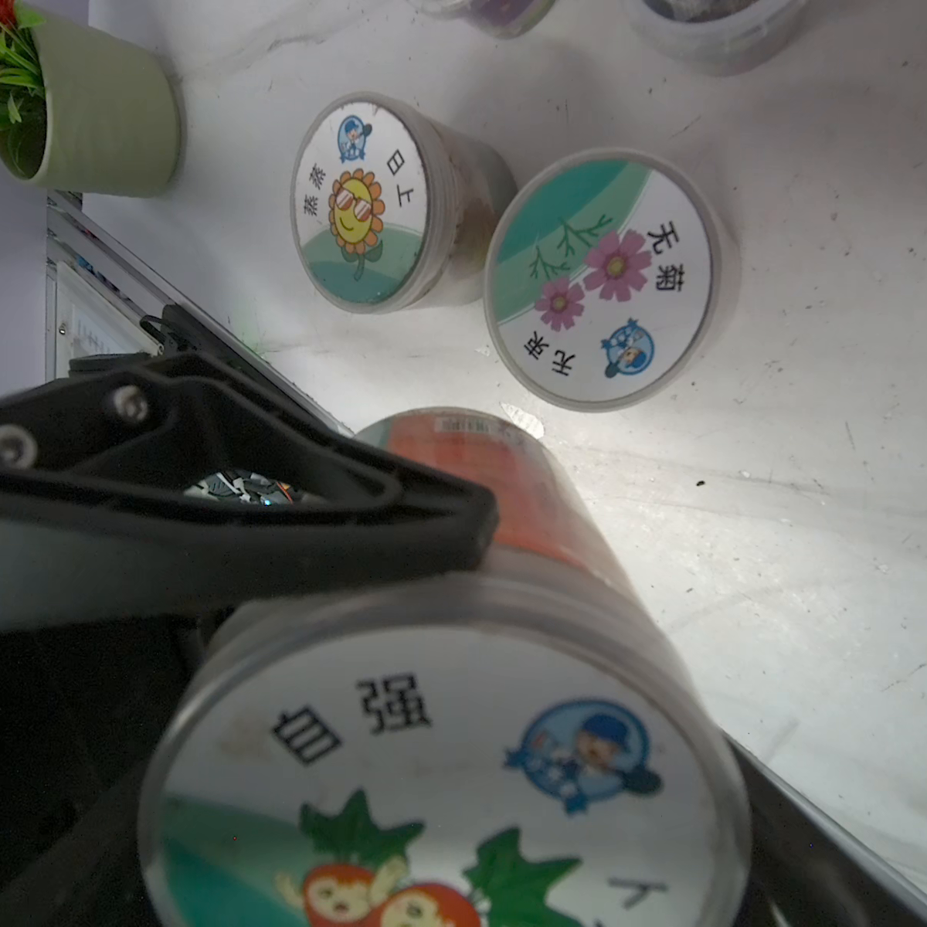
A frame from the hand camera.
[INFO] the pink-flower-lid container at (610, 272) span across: 8.1 cm.
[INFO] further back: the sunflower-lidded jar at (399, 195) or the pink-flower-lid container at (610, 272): The sunflower-lidded jar.
